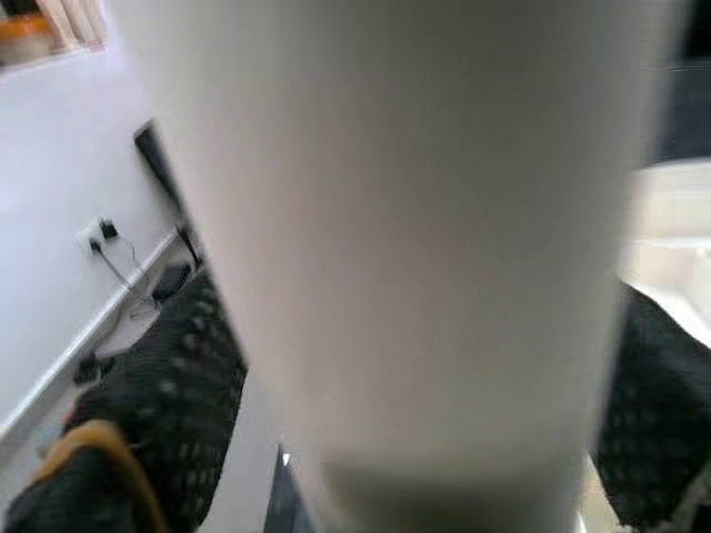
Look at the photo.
> From the camera, how far is the point at (683, 340)? Roughly is fine.
Approximately 0.06 meters.
> Depth reading at the point at (422, 16)? Roughly is fine.
Maybe 0.04 meters.
> The point at (694, 350) is further than the point at (366, 82) by how much? Roughly is fine.
The point at (694, 350) is 0.02 meters farther back.
> From the camera's point of view, is the point at (303, 60) or the point at (329, 492) farther away?
That would be the point at (329, 492).
> Distance, the point at (443, 251) to the point at (366, 82)? Roughly is fine.
It comes to 0.02 meters.
> how far between the point at (329, 492) and the point at (303, 60)
Roughly is fine.
Around 0.06 meters.
> If I'm looking through this camera, how far away is the point at (443, 251)? Roughly is fine.
The point at (443, 251) sits about 0.05 meters away.
